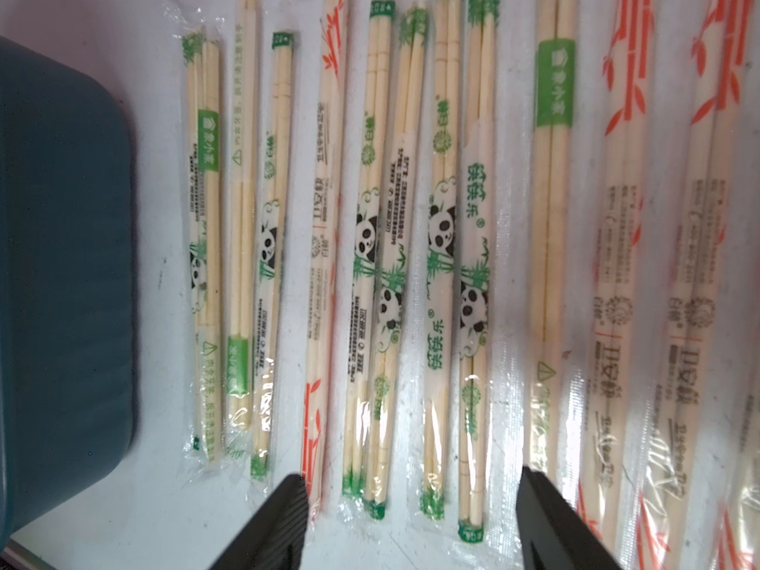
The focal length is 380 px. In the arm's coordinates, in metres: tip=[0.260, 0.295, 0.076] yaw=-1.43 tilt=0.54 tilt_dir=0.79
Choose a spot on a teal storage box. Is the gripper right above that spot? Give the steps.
Teal storage box: pixel (13, 395)
Going straight down, the gripper lands at: (474, 409)
Error right in the picture ≈ -0.188 m
Error up in the picture ≈ -0.002 m
Picture right, in the arm's axes = (cos(yaw), sin(yaw)) = (cos(-1.43), sin(-1.43)) = (0.140, -0.990)
Picture up, in the arm's axes = (-sin(yaw), cos(yaw)) = (0.990, 0.140)
Move = error right × picture right + error up × picture up = -0.188 × (0.140, -0.990) + (-0.002) × (0.990, 0.140) = (-0.028, 0.186) m
Goal = tip + move = (0.260, 0.295) + (-0.028, 0.186) = (0.232, 0.481) m
Distance to move = √((-0.028)² + 0.186²) = 0.188 m
Lined up (within 0.02 m)? 0.188 ≥ 0.02, so no
